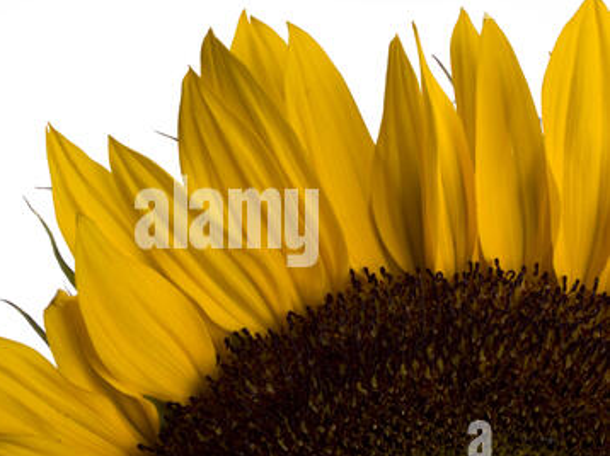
**Question:** The length of the yellow petal at (254, 153) is what? Tell me briefly.
**Answer:** 62 mm end to end.

**Question:** Depth to the yellow petal at (254, 153), please. Tell me briefly.
**Answer:** The yellow petal at (254, 153) sits about 408 mm away.

**Question:** How wide is the yellow petal at (254, 153), for grasping purposes? Tell me briefly.
**Answer:** That'd be about 25 mm.

